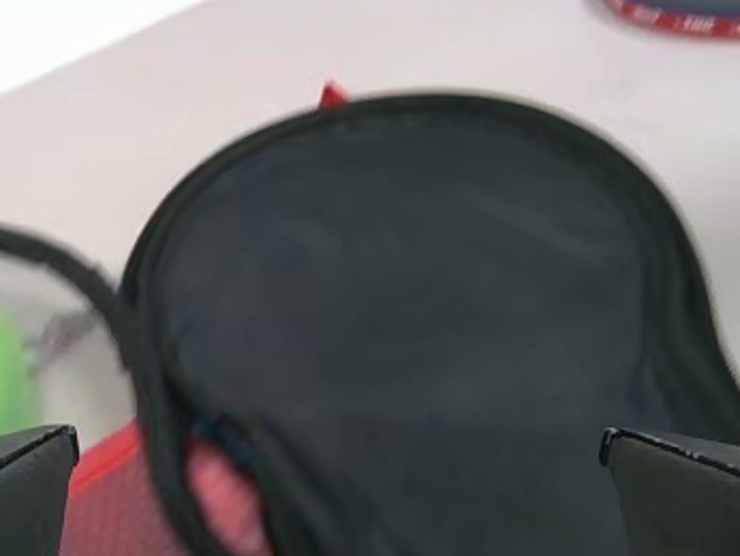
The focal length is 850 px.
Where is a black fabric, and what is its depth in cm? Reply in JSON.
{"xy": [409, 298], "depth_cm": 25.8}
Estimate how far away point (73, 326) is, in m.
0.286
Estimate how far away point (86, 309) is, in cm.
29.1
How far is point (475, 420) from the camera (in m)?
0.219
